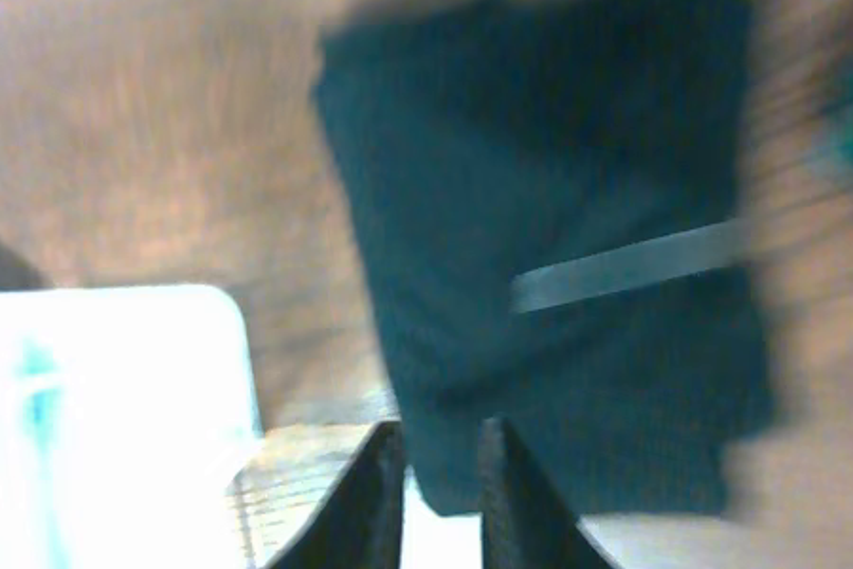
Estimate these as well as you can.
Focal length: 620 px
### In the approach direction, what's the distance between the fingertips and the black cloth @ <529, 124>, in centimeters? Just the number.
16.0

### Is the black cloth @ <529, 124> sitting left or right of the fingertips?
right

